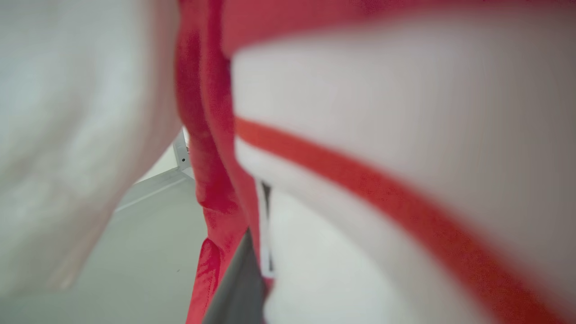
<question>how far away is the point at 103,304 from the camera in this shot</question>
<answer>0.371 m</answer>
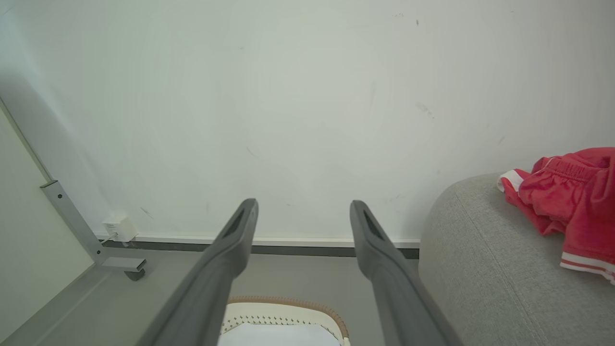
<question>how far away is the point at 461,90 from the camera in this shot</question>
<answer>0.456 m</answer>
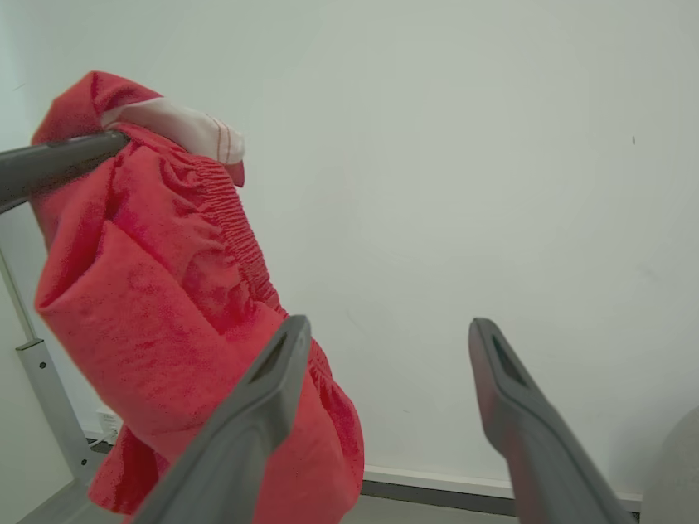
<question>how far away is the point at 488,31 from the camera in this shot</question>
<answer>0.490 m</answer>
